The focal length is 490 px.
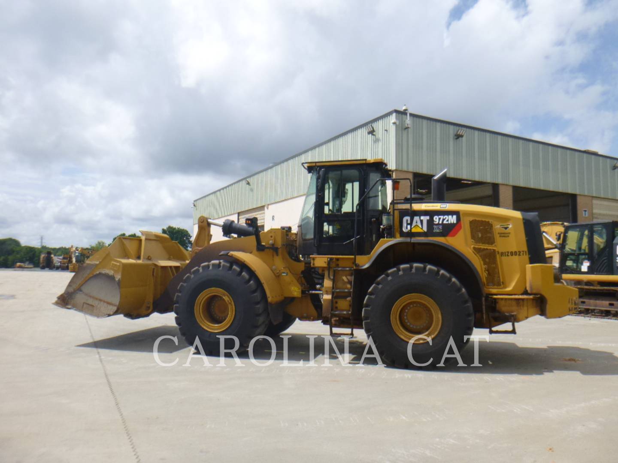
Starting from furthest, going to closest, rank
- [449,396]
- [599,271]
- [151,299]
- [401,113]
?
[401,113], [599,271], [151,299], [449,396]

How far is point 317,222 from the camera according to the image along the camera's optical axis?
723 cm

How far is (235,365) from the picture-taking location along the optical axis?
21.9 ft

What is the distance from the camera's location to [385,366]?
655 centimetres

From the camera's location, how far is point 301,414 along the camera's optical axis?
15.0ft

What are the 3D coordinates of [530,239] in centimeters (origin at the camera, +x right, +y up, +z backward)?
(305, -12, -669)

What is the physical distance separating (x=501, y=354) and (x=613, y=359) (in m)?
1.55

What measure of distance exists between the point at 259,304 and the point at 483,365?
3244mm

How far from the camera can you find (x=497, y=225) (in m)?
6.68

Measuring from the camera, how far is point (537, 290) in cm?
634

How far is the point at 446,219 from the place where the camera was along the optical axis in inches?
263

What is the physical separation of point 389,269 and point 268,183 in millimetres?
23880

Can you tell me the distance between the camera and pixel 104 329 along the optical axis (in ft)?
32.6

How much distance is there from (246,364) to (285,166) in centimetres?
2201

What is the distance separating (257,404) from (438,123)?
57.7 ft

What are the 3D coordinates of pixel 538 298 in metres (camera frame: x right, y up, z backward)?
(3.03, -0.89, -6.40)

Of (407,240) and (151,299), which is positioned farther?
(151,299)

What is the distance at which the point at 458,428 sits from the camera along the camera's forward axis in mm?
4168

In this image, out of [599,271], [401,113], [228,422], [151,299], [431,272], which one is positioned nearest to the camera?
[228,422]

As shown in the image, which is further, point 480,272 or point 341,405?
point 480,272

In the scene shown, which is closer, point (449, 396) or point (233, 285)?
point (449, 396)

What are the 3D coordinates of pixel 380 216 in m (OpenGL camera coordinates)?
(1.04, 0.22, -7.09)

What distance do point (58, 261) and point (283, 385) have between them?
186 feet
